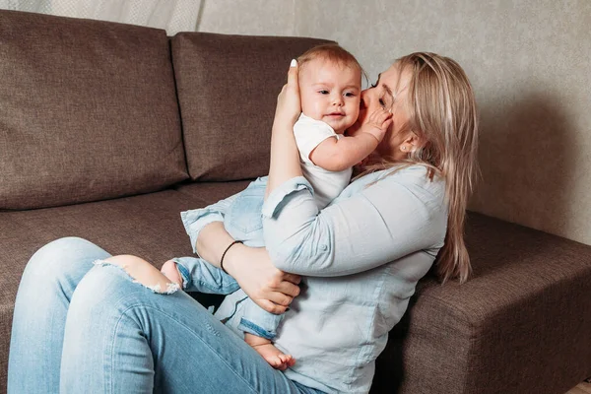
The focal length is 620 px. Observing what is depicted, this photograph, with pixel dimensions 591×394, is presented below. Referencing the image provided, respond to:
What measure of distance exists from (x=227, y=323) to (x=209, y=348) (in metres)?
0.22

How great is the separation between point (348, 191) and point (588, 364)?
967 mm

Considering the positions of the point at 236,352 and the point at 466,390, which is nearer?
the point at 236,352

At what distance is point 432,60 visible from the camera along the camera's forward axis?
122cm

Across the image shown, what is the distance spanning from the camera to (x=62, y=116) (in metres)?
1.80

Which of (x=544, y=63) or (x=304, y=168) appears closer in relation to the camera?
(x=304, y=168)

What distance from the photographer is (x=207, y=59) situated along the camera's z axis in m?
2.14

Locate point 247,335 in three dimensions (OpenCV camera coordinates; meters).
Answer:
(-0.09, 0.27, 1.19)

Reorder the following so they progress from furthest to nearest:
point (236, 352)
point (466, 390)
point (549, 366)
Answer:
1. point (549, 366)
2. point (466, 390)
3. point (236, 352)

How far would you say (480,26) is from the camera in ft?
6.75

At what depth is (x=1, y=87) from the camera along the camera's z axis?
1.73m

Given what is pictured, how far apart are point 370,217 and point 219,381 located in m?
0.38

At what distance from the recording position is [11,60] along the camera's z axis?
1.75 metres

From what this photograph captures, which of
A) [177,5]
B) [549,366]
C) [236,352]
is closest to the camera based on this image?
[236,352]

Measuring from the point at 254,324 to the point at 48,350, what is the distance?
372mm

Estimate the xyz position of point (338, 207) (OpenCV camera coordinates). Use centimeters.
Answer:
(8, 2, 111)

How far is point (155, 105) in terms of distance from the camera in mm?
2002

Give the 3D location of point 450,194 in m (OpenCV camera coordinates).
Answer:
(0.30, 0.00, 1.19)

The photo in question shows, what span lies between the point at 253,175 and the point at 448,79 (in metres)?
1.12

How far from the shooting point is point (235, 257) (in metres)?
1.25

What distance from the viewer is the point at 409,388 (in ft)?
4.49

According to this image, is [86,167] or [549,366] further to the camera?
[86,167]

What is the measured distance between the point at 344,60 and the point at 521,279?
67 cm
